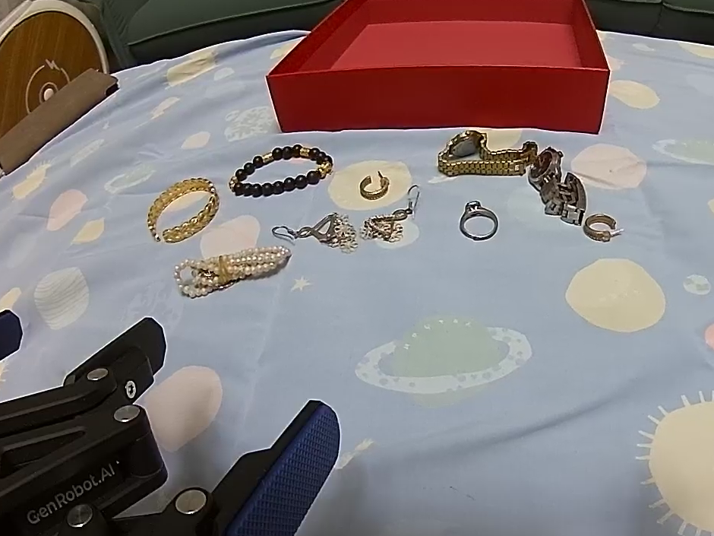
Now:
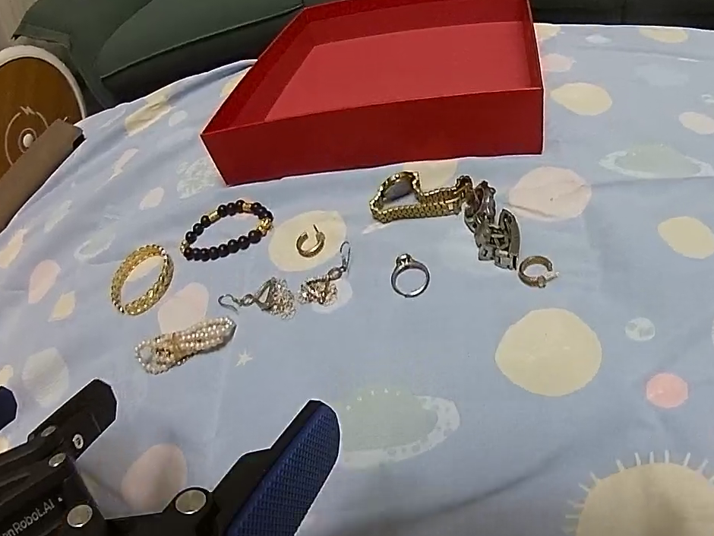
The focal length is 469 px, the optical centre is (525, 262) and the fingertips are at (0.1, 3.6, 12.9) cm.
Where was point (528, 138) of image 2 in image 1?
[588, 118]
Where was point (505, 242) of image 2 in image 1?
[572, 198]
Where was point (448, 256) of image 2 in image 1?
[514, 210]
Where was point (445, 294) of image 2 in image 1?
[513, 239]
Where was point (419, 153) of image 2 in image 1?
[483, 121]
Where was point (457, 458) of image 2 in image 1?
[530, 385]
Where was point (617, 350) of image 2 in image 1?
[679, 300]
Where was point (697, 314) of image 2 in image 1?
out of view
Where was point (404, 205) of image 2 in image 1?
[471, 161]
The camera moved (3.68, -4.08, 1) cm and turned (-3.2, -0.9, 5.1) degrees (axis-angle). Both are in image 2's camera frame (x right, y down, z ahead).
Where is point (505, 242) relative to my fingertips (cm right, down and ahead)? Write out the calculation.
Same point in image 1: (572, 198)
Lens distortion: small
Corrected for the turn = (572, 198) rotated by (3.2, 0.9, -5.1) degrees = (573, 167)
Disparity in y = 167 - 242 = -75 px
Pixels from centre = 167 - 262 = -95 px
Depth = (focal length · move down - pixels from centre · move ahead) / disparity = (469 · (-4.08) - (-95) · 1) / (-75) = (-1913.52 - (-95)) / (-75) = -1818.52 / (-75) = 24.2 cm
Right of the camera = (x - centre x) · depth / focal length = (505 - 525) · 24.2 / 469 = -1.0 cm
Down from the camera = (y - centre y) · depth / focal length = (242 - 262) · 24.2 / 469 = -1.0 cm
Offset = (right, down, depth) - fingertips = (-1.0, -1.0, 24.2) - (0.1, 3.6, 12.9) = (-1.1, -4.6, 11.3) cm
Between the fingers? no
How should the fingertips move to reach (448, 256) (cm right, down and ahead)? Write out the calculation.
Same point in image 1: (514, 210)
Lens distortion: small
Corrected for the turn = (514, 210) rotated by (3.2, 0.9, -5.1) degrees = (516, 184)
Disparity in y = 184 - 256 = -72 px
Pixels from centre = 184 - 262 = -78 px
Depth = (focal length · move down - pixels from centre · move ahead) / disparity = (469 · (-4.08) - (-78) · 1) / (-72) = (-1913.52 - (-78)) / (-72) = -1835.52 / (-72) = 25.5 cm
Right of the camera = (x - centre x) · depth / focal length = (448 - 525) · 25.5 / 469 = -4.2 cm
Down from the camera = (y - centre y) · depth / focal length = (256 - 262) · 25.5 / 469 = -0.3 cm
Offset = (right, down, depth) - fingertips = (-4.2, -0.3, 25.5) - (0.1, 3.6, 12.9) = (-4.3, -3.9, 12.6) cm
Between the fingers? no
